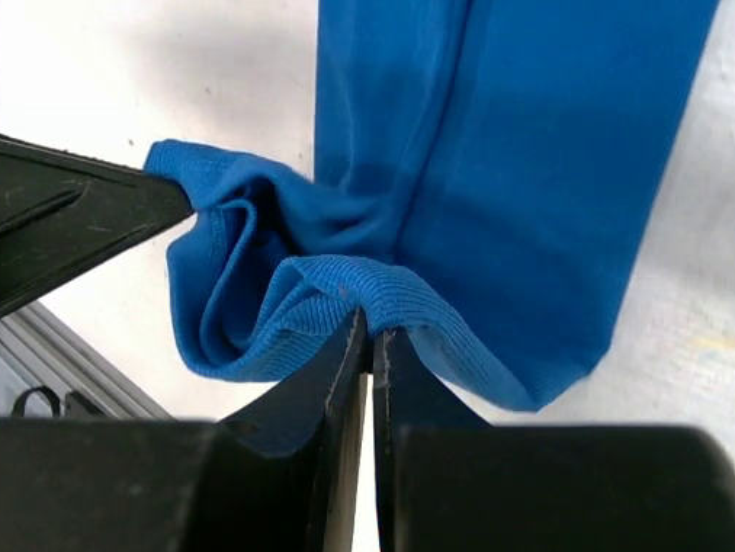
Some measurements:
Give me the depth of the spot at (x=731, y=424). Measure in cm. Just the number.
21.6
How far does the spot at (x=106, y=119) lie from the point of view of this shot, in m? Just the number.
0.470
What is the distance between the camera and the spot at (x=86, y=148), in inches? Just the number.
19.6
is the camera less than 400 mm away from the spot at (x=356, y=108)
Yes
